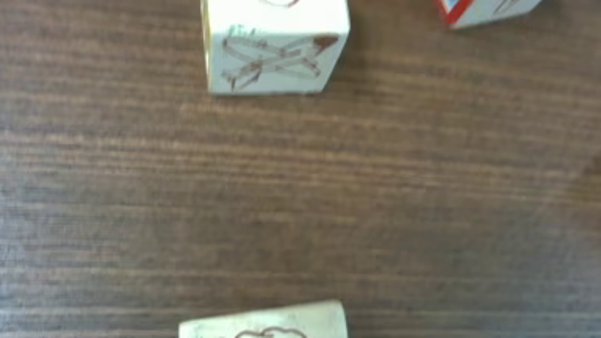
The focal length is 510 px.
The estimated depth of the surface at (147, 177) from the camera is 12.6 cm.
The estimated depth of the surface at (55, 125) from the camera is 12.7 cm.
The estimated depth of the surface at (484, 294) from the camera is 13.2 cm.
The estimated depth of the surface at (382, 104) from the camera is 14.4 cm.
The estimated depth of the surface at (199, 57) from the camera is 13.9 cm.
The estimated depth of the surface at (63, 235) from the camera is 11.9 cm.
